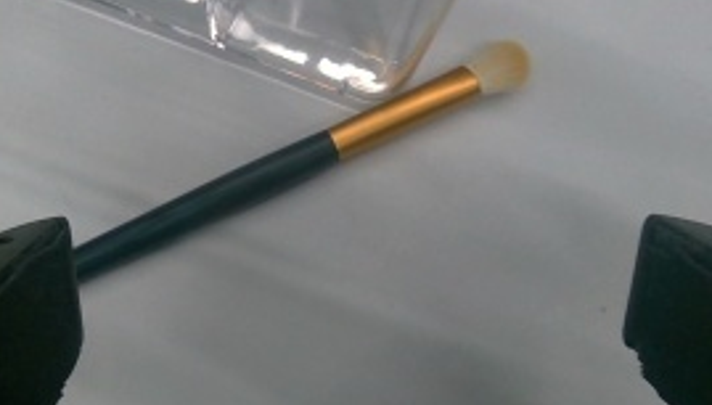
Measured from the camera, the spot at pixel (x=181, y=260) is 0.12 m away.
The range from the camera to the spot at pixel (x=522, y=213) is 0.13 m.
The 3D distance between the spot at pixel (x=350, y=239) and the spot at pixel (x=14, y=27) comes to 0.09 m.
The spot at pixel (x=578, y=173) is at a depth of 0.14 m.
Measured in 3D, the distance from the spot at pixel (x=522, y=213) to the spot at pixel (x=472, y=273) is 0.02 m.
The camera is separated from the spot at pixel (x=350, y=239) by 0.13 m.
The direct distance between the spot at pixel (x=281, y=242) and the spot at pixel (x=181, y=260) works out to 0.02 m.
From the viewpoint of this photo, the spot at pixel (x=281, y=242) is 0.12 m away.
